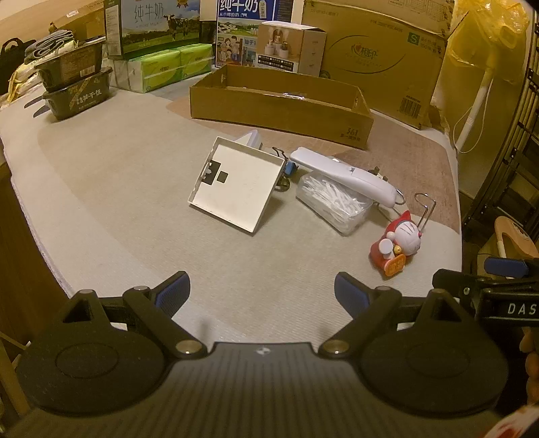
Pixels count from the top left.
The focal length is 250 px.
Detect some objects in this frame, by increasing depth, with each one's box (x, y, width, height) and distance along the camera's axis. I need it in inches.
- red white cat figurine: [370, 210, 52, 67], 9.5 in
- white handheld device: [290, 147, 112, 62], 11.3 in
- large brown cardboard box: [190, 64, 183, 85], 15.5 in
- black plastic food container: [43, 67, 70, 53], 17.0 in
- green milk carton box: [104, 0, 96, 59], 18.1 in
- large brown cardboard box: [303, 0, 142, 128], 19.5 in
- large brown cardboard box: [255, 21, 71, 55], 19.8 in
- green tissue pack: [103, 43, 111, 50], 20.4 in
- blue milk carton box: [215, 0, 78, 67], 23.7 in

